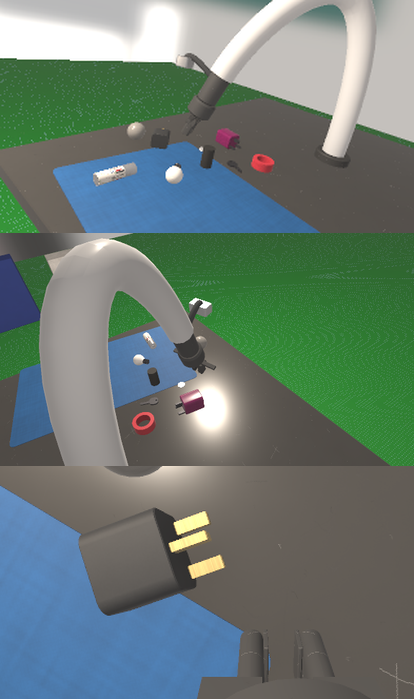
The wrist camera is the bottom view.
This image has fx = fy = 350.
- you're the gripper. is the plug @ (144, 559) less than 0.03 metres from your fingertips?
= no
